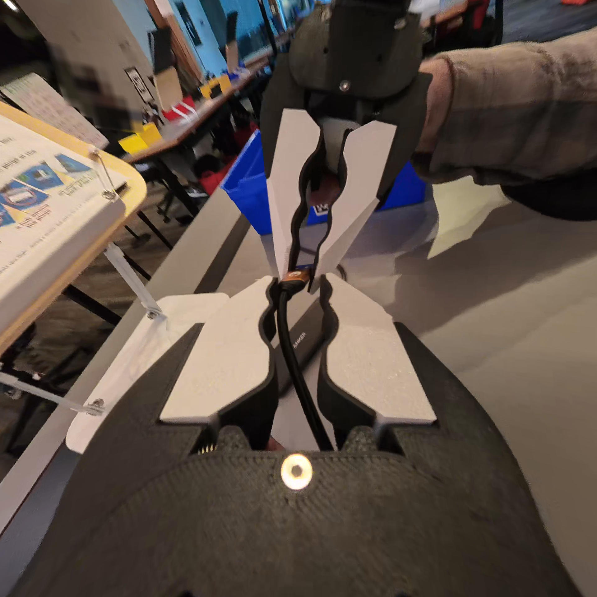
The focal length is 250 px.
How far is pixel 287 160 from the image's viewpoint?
0.472 ft

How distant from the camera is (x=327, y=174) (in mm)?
189

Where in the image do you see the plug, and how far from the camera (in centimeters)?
(295, 277), 13.6 centimeters

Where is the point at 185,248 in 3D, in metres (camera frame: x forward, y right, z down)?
(0.516, -0.232, -0.102)

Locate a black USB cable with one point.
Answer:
(286, 341)

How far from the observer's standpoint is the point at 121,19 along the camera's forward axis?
462.5 centimetres

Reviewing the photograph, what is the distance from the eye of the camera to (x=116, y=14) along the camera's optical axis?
4.574 m

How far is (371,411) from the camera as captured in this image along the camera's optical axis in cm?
6.4

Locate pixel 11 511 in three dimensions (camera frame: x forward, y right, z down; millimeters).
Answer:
(274, -314, 232)

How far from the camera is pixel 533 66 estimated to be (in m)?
0.194

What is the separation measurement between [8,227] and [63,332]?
2659 millimetres

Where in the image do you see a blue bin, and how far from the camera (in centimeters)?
[248, 190], 36.5 centimeters

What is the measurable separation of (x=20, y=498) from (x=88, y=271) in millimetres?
3324

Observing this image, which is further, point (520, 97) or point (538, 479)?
point (520, 97)

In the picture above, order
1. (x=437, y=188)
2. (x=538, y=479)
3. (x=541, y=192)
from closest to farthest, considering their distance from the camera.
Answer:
(x=538, y=479) → (x=541, y=192) → (x=437, y=188)

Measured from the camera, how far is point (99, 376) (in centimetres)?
36.4

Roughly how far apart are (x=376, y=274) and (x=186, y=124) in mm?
2517

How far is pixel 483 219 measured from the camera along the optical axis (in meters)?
0.293

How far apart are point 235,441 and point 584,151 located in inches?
13.92

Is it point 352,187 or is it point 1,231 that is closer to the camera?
point 352,187
